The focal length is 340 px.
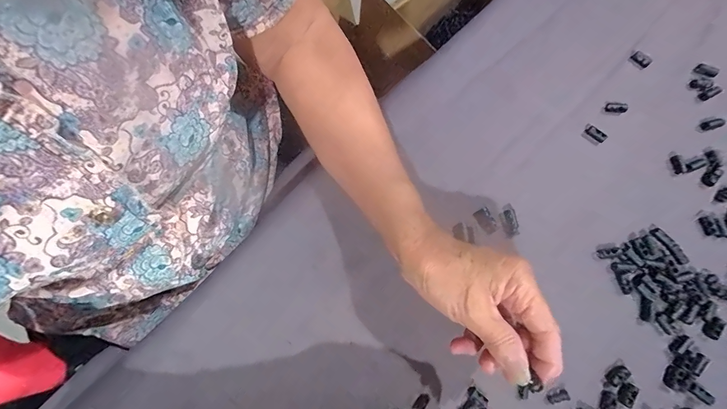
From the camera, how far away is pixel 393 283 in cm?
30.3

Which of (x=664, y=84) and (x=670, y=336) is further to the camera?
(x=664, y=84)

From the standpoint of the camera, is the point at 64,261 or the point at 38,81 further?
the point at 64,261

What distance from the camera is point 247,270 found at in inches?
11.86

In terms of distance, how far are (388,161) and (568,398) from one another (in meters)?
0.24

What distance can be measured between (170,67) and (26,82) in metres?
0.07

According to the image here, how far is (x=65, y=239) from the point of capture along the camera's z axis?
0.20 meters

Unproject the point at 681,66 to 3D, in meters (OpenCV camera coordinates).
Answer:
(0.336, -0.146, 0.358)

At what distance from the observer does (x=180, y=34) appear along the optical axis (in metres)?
0.20

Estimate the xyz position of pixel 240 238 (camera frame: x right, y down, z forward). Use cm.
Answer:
(-13.8, 3.8, 37.9)

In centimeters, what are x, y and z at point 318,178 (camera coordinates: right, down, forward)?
(-4.2, -2.4, 31.9)

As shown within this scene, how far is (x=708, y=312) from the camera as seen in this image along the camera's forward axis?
0.30 meters

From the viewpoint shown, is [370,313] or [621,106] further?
[621,106]

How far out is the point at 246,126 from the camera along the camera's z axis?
368 mm

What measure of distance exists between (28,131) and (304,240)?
19.4cm

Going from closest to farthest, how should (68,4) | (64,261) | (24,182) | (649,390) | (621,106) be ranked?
(68,4) < (24,182) < (64,261) < (649,390) < (621,106)

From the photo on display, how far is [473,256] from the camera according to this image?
0.23 m

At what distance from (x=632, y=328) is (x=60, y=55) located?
0.44m

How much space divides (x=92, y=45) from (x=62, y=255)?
12.5cm

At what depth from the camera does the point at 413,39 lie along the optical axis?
619 millimetres

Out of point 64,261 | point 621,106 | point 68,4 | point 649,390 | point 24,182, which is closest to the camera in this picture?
point 68,4

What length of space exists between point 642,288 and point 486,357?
6.97 inches

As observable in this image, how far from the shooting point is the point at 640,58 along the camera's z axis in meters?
0.36
